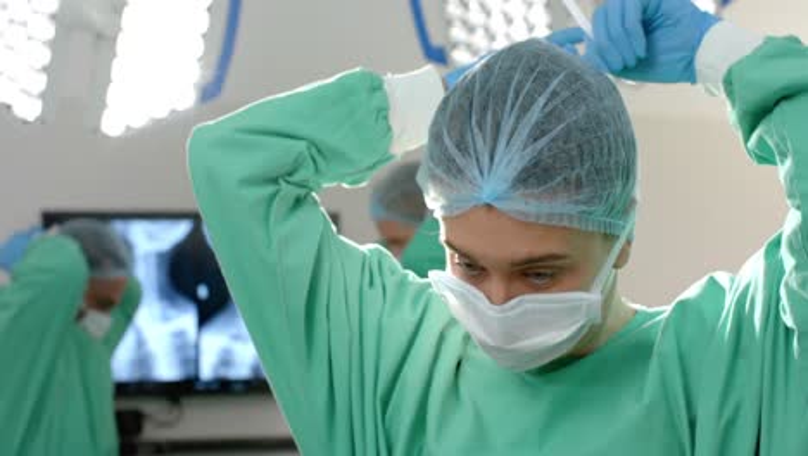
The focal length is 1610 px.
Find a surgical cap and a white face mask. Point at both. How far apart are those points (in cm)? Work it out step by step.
Surgical cap: pixel (534, 142), depth ≈ 162.8 cm
White face mask: pixel (527, 318), depth ≈ 164.1 cm
Difference across the image ≈ 17.9 cm
Depth difference = 164.1 − 162.8 = 1.3 cm
Straight-line distance = √(difference across the image² + depth difference²) = √(17.9² + 1.3²) = 17.9 cm
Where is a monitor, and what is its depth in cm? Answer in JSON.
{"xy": [176, 311], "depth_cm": 409.2}
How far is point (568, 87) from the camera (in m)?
1.640
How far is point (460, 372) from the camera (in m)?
1.774
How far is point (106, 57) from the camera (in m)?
1.810
